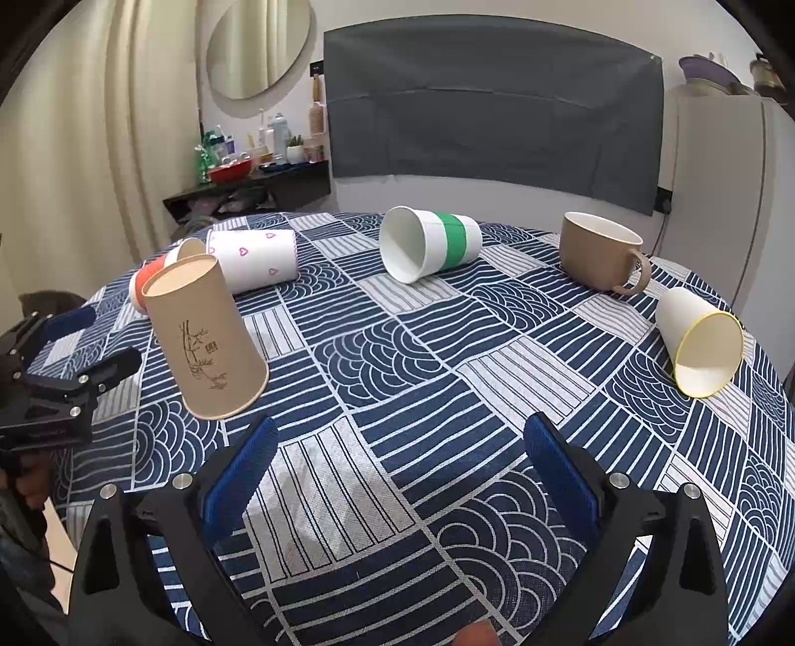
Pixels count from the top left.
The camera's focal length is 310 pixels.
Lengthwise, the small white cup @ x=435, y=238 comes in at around 10.4 centimeters.
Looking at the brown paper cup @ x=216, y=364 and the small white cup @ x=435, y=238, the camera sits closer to the brown paper cup.
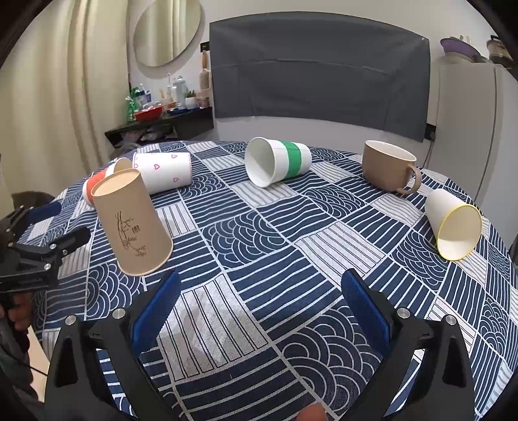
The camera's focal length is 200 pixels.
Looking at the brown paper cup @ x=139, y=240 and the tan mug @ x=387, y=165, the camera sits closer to the brown paper cup.
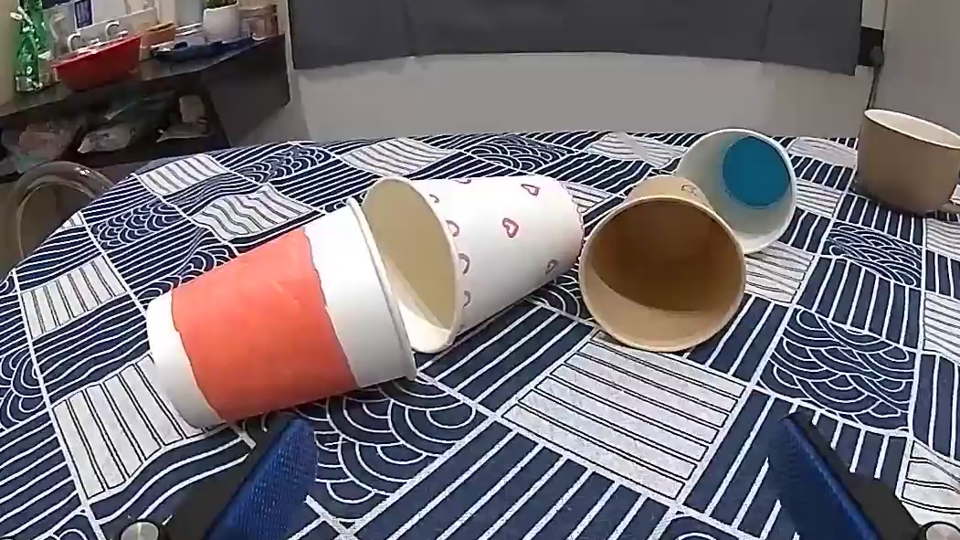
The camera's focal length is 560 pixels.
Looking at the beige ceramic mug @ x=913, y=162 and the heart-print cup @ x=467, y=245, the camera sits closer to the heart-print cup.
